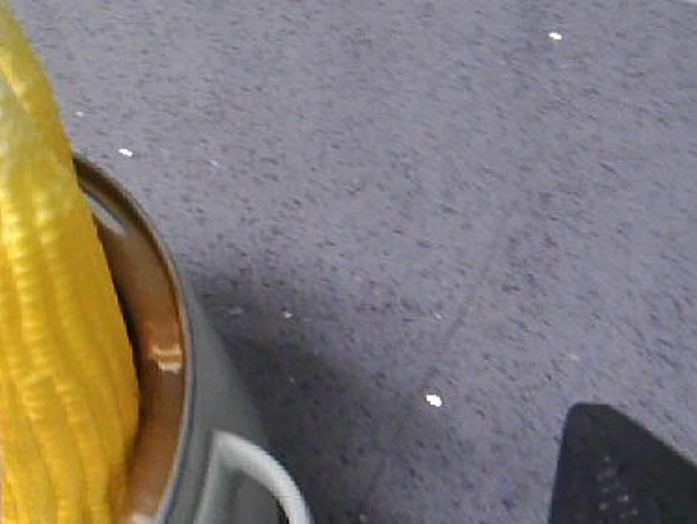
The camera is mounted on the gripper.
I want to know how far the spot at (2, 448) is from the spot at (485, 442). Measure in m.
~0.207 m
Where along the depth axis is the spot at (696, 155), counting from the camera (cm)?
~45.7 cm
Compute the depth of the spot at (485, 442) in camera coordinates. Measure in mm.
~379 mm
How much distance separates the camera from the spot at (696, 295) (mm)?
~410 mm
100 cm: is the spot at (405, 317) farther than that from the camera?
no
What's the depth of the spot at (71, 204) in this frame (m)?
~0.207 m
